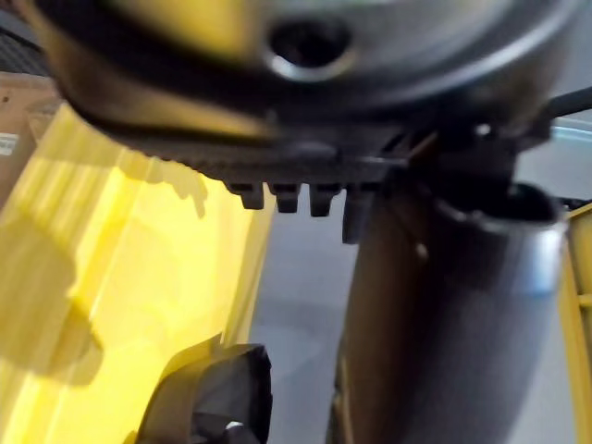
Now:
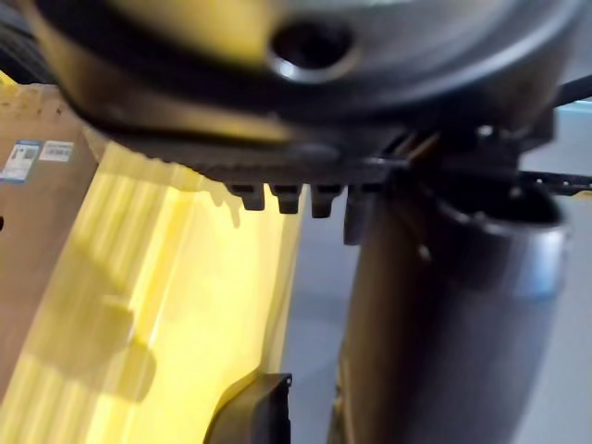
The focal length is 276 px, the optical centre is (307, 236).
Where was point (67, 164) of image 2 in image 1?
[9, 158]
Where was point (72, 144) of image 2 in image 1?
[17, 137]
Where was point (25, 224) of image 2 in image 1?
out of view
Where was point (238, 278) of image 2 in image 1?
[190, 286]
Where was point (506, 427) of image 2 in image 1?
on the gripper
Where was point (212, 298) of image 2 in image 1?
[156, 307]
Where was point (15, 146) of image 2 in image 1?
out of view
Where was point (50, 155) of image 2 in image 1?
out of view
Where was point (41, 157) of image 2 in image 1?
out of view
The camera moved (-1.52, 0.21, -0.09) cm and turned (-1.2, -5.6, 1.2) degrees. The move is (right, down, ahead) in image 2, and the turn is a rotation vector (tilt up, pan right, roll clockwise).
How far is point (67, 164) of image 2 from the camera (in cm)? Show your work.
Match in image 1: (9, 158)
Lens distortion: small
Corrected for the turn = (9, 158) rotated by (1.2, 5.6, -1.2) degrees = (59, 165)
Shift in x = 59 - 67 = -8 px, too small to triangulate
Depth by eye ≈ 37.7 cm
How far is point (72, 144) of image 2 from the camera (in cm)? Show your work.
Match in image 1: (17, 137)
Lens distortion: small
Corrected for the turn = (17, 137) rotated by (1.2, 5.6, -1.2) degrees = (65, 145)
Shift in x = 65 - 72 = -7 px, too small to triangulate
Depth by eye ≈ 38.4 cm
